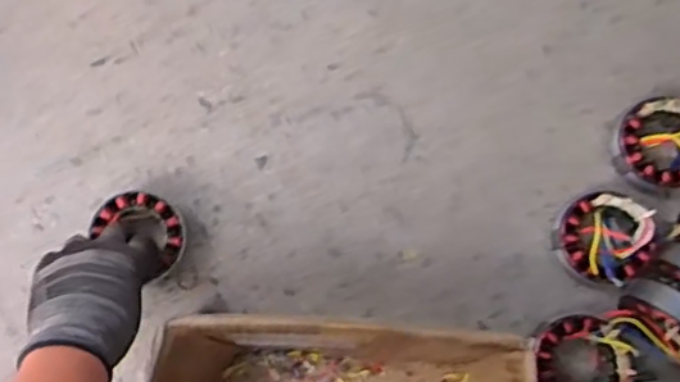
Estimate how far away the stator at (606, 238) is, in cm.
71.5
